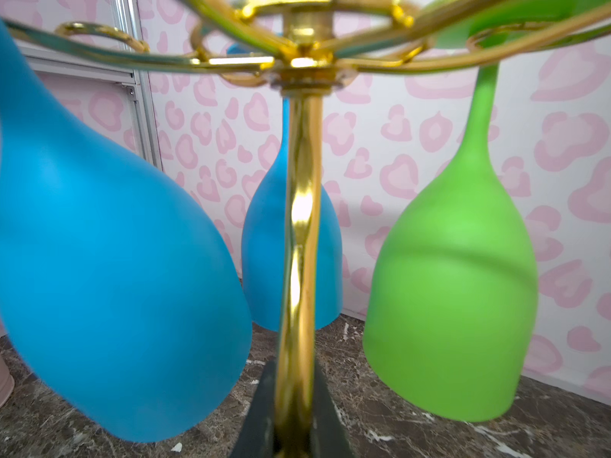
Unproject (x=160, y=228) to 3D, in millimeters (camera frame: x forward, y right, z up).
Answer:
(85, -50, 0)

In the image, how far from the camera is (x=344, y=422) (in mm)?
301

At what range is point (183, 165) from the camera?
1.929ft

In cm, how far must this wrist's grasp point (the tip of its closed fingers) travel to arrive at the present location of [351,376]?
30.7

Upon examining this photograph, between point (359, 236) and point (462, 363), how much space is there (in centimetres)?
34.2

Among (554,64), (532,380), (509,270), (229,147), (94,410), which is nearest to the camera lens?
(94,410)

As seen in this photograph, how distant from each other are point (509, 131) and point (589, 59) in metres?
0.087

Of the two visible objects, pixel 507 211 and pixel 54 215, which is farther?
pixel 507 211

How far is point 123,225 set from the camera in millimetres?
74

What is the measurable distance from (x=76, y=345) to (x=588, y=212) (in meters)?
0.489

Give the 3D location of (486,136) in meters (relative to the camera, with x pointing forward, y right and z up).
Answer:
(0.125, 0.083, 0.040)

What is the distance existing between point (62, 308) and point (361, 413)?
337mm

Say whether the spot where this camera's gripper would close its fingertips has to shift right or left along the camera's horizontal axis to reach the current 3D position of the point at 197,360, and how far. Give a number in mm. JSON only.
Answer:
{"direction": "left", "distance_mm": 35}

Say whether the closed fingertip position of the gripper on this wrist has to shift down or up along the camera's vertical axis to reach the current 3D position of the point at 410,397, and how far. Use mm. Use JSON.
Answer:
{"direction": "down", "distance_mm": 32}

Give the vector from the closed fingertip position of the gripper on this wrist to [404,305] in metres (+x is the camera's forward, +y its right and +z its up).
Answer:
(0.039, 0.057, 0.015)

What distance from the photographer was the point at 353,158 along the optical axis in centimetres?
43.0

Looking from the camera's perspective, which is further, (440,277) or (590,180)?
(590,180)

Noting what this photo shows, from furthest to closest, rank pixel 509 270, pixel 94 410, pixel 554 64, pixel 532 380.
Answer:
pixel 532 380 > pixel 554 64 > pixel 509 270 > pixel 94 410

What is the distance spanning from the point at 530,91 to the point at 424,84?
118 mm

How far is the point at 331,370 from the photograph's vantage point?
364 mm

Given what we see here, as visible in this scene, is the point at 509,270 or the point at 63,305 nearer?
the point at 63,305

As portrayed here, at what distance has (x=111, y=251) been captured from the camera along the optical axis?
72mm

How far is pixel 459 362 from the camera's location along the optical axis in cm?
12.5

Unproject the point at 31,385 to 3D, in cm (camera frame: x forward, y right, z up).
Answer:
(31.1, -36.0, -19.2)

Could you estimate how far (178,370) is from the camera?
0.299ft

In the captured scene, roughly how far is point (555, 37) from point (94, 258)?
0.447 ft

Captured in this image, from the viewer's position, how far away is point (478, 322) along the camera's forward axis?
0.118 metres
